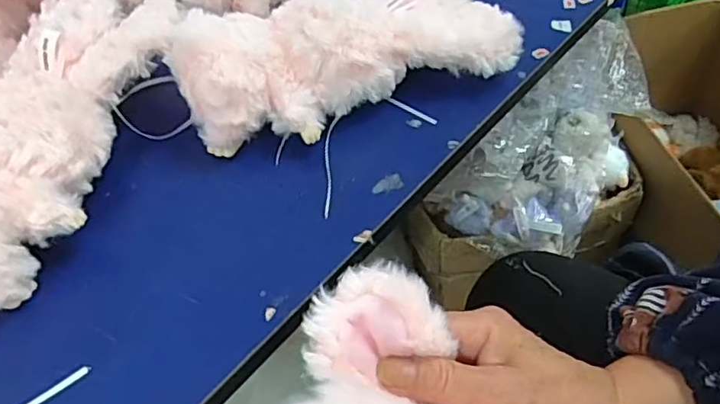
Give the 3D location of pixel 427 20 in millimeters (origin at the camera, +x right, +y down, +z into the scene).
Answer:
(48, -127, 402)

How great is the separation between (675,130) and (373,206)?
0.83 metres

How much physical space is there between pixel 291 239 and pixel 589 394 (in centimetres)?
18.6

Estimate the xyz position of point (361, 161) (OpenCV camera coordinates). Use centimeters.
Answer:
(0.2, -2.7, 38.6)

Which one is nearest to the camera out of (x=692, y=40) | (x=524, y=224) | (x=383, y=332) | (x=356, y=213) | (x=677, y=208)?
(x=383, y=332)

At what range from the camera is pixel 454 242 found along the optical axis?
697 millimetres

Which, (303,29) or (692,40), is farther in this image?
(692,40)

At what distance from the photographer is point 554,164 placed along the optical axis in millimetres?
644

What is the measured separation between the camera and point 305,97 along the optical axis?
0.38m

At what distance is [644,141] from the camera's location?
0.71 meters

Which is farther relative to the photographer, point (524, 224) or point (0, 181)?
point (524, 224)

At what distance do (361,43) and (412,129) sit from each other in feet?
0.22

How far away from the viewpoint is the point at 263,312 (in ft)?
1.07

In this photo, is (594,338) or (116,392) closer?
(116,392)

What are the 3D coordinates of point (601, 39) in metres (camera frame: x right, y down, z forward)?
(0.248, -0.167, 0.570)

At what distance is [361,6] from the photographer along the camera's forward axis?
387 millimetres

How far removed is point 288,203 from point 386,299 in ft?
0.42

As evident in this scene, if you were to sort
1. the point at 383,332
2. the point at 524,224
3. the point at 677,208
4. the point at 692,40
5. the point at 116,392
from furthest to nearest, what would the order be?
the point at 692,40, the point at 677,208, the point at 524,224, the point at 116,392, the point at 383,332

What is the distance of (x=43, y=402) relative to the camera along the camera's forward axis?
0.31 meters

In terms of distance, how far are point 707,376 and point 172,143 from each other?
0.35m

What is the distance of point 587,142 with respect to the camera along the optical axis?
660 mm

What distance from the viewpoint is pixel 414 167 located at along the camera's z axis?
0.38m

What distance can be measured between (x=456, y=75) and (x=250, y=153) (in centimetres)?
15.2
